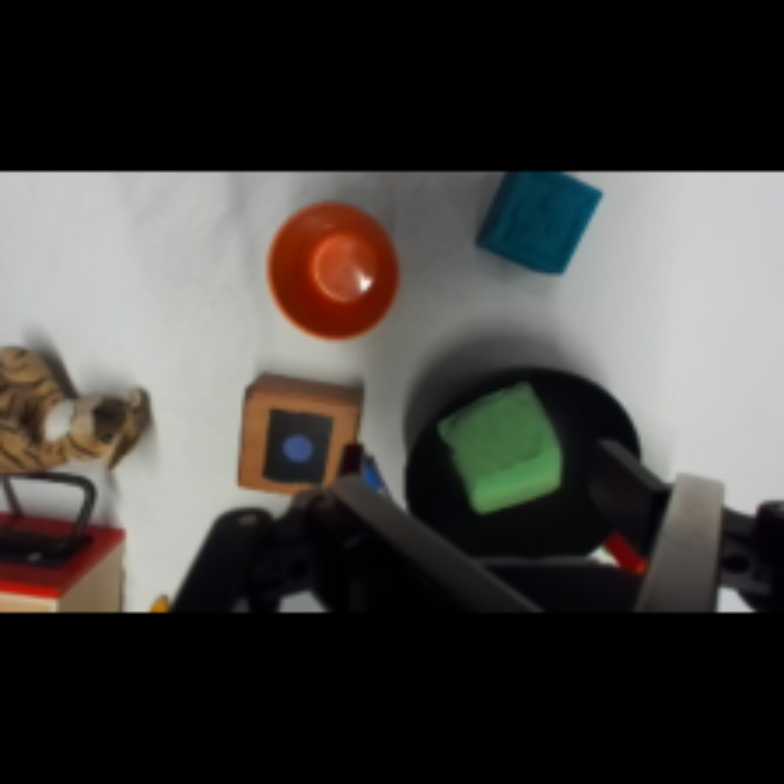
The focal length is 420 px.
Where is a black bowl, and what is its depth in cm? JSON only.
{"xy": [596, 411], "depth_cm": 31.7}
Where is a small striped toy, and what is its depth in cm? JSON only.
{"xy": [61, 418], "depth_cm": 30.4}
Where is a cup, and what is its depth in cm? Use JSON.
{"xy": [334, 271], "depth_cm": 32.4}
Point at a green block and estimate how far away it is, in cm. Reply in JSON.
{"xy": [502, 449], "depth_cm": 33.1}
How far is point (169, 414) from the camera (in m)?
0.36
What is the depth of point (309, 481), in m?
0.34
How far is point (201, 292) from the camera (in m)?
0.33
